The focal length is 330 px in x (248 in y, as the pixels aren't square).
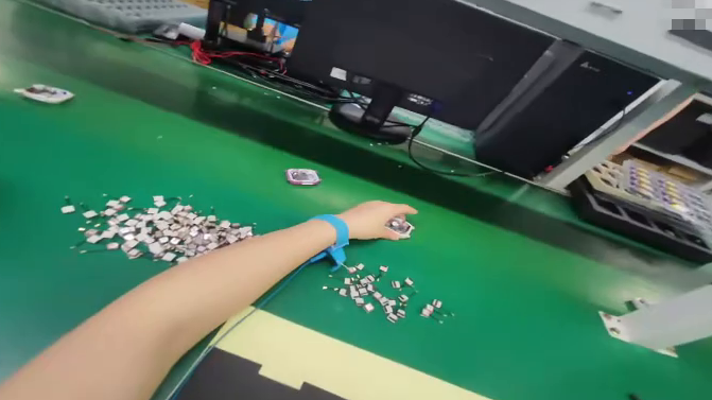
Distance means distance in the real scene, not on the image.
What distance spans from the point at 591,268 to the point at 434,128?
49.8 centimetres

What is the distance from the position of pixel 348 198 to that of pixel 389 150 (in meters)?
0.185

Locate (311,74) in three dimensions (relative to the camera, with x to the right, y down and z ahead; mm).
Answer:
(-95, -360, 663)

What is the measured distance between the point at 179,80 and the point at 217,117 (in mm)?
139

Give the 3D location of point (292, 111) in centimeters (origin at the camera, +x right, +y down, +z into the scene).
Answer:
(-15.2, -27.9, 75.2)

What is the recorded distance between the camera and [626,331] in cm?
47.7

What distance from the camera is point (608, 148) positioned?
0.666 m

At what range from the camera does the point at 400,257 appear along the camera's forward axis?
0.437m

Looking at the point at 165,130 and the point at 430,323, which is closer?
the point at 430,323

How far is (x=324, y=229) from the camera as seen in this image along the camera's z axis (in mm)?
354

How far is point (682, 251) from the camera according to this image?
28.55 inches

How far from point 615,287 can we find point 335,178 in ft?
1.633

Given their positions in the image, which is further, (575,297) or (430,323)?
(575,297)

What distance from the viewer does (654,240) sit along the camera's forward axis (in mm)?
720

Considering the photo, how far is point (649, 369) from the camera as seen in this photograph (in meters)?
0.461

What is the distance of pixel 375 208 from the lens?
0.422 meters

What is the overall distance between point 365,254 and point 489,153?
476 mm

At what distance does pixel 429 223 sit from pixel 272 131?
0.515 meters

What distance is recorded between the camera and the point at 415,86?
0.651m

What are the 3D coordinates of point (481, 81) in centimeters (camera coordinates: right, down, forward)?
(25.6, -31.9, 62.5)
